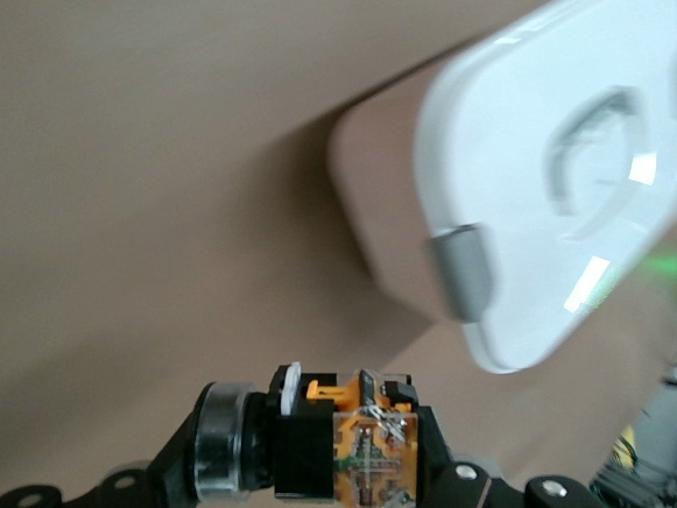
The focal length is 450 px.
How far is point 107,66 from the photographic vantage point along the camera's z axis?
287 millimetres

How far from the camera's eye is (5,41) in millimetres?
257

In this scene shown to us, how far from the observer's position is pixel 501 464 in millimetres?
644

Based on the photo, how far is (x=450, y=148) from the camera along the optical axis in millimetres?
256

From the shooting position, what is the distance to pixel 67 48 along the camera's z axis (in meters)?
0.274

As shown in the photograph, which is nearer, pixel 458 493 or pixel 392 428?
pixel 458 493

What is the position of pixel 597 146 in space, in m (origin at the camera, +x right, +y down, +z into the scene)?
(0.199, -0.083, 0.345)

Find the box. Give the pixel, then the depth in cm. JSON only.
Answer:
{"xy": [547, 168], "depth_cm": 31.5}

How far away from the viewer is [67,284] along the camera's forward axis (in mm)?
297

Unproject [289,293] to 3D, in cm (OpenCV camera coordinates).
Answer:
(-4.3, 3.4, 39.4)

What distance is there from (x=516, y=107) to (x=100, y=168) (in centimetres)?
27.1

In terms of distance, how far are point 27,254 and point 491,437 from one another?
22.89 inches

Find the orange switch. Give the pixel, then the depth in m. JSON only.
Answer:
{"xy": [354, 449], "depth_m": 0.128}

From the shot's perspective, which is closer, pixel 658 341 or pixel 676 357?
pixel 658 341

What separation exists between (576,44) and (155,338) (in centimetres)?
36.1

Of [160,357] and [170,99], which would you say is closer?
[170,99]

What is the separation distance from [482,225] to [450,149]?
5.7 centimetres

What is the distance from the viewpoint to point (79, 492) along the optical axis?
0.325 m

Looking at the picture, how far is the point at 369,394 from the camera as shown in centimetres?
14.1
